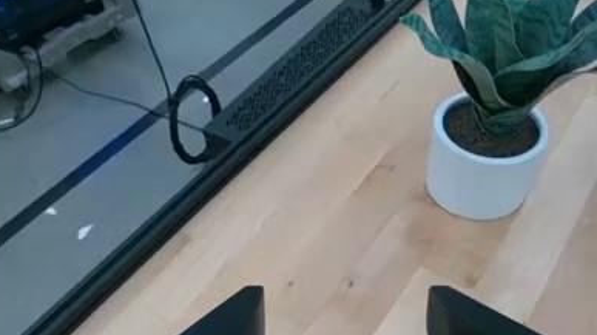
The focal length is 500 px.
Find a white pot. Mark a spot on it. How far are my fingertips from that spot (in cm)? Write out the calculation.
Where the fingertips would meet: pixel (351, 313), depth ≈ 11.0 cm
White pot: pixel (480, 187), depth ≈ 41.9 cm
Ahead = object depth − fingertip depth = 41.9 − 11.0 = 30.9 cm
Right of the fingertips ≈ 13.7 cm
Down from the fingertips ≈ -5.1 cm
Total distance = √(ahead² + right² + down²) = √(30.9² + 13.7² + (-5.1)²) = 34.2 cm
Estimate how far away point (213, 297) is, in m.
0.429
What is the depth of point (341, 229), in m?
0.460
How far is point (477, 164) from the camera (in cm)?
40.1
